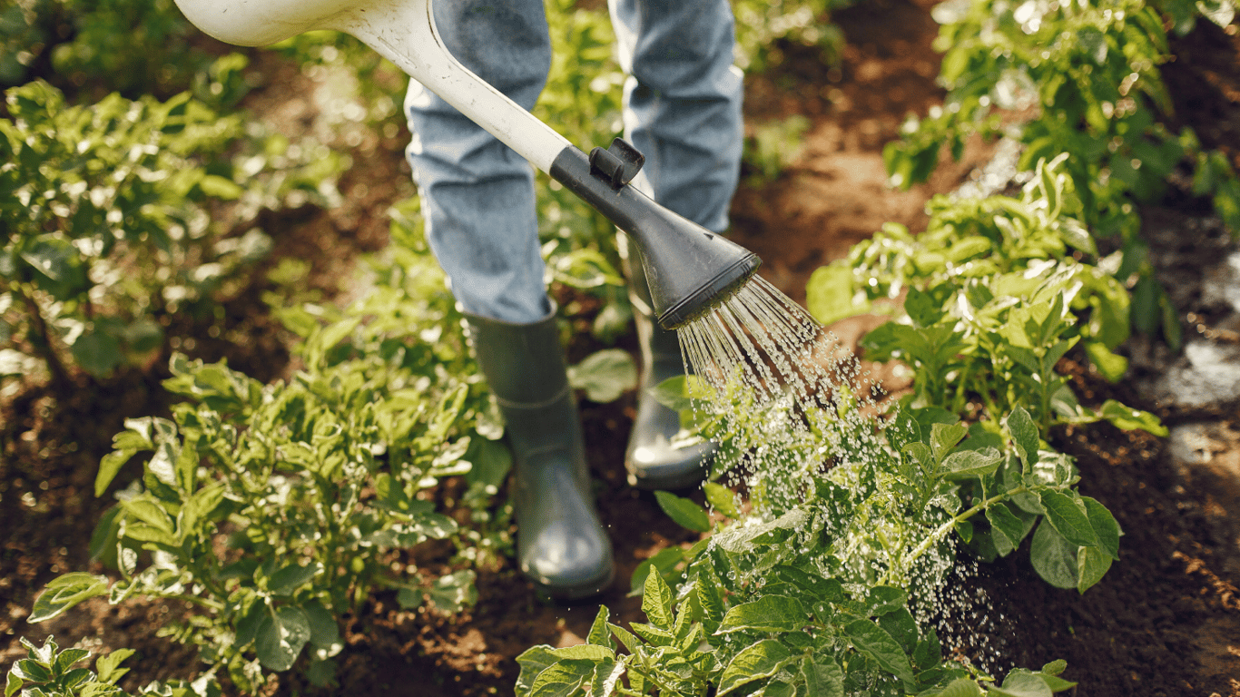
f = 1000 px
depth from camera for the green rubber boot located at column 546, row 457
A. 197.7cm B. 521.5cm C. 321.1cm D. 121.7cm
D. 121.7cm
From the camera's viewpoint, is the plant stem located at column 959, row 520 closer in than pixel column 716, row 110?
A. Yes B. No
A. Yes
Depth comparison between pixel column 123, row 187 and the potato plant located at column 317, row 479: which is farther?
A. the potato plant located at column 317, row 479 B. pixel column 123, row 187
B. pixel column 123, row 187
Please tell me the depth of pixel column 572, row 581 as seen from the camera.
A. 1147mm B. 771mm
A. 1147mm
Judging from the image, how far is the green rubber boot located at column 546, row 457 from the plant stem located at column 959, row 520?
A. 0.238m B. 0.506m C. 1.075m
B. 0.506m
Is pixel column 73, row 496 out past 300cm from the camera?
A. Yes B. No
B. No
